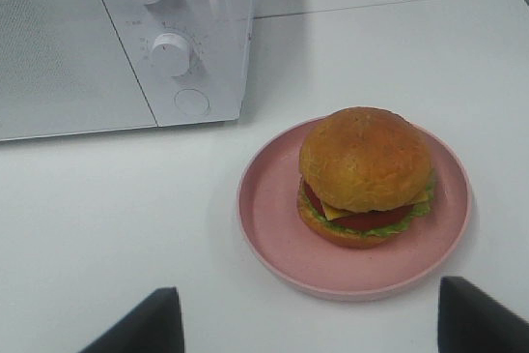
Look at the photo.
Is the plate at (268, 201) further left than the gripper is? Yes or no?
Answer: yes
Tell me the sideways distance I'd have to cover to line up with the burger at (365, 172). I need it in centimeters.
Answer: right: 5.1
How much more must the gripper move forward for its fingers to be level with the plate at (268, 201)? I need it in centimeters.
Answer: 32.5
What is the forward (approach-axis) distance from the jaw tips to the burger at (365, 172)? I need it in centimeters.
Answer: 23.6
